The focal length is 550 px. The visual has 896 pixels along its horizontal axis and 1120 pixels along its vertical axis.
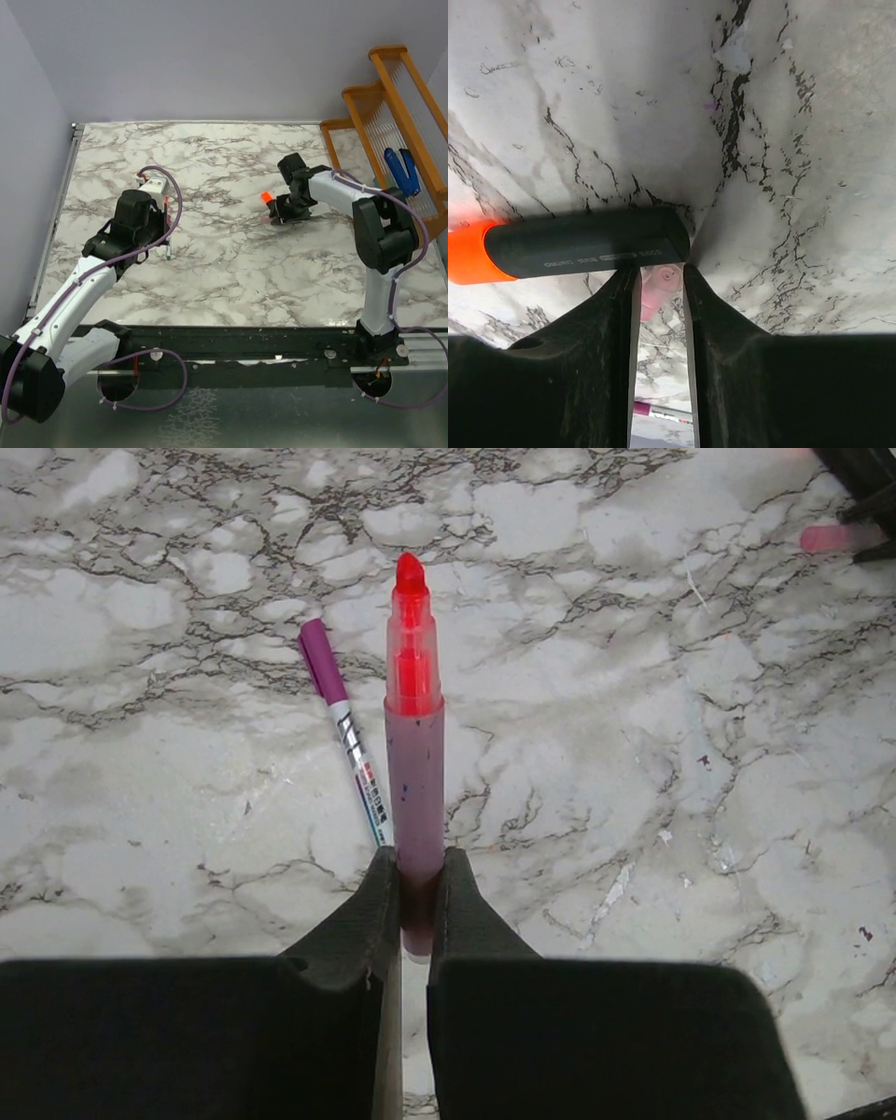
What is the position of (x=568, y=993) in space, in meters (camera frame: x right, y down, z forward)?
(0.007, 0.012, 0.032)

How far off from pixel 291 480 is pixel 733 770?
0.279 metres

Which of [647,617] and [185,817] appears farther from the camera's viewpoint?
[647,617]

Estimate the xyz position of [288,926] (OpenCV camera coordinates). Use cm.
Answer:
(-8.1, 6.7, 27.2)

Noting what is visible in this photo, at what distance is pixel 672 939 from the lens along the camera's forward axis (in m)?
0.294

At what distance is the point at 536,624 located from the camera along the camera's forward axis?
0.949ft

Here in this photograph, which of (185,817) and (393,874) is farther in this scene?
(185,817)

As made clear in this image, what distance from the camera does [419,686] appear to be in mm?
94

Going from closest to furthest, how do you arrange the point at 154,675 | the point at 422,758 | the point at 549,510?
the point at 422,758, the point at 154,675, the point at 549,510

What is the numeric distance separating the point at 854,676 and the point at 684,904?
0.164 meters

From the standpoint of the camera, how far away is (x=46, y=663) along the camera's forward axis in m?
0.261

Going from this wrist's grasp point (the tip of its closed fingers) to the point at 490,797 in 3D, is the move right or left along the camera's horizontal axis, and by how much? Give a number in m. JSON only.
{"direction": "right", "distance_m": 0.026}

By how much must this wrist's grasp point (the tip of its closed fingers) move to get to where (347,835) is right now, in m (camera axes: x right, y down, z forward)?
(-0.046, 0.003, 0.127)

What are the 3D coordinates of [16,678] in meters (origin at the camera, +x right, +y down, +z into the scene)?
(-0.209, -0.054, 0.260)

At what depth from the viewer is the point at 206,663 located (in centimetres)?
27.0

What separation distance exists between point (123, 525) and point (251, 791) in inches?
5.70

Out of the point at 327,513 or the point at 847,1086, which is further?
the point at 847,1086

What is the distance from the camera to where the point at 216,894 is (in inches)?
10.56

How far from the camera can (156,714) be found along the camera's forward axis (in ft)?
0.875

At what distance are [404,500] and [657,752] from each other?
0.617ft

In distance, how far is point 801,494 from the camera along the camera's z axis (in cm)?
30.8

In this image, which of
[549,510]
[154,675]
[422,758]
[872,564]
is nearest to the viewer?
[422,758]

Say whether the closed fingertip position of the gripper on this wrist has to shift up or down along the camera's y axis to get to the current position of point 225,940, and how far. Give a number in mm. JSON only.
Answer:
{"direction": "down", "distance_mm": 55}

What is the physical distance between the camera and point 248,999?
3.5 cm

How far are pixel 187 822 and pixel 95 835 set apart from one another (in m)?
0.044

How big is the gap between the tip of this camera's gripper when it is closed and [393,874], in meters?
0.027
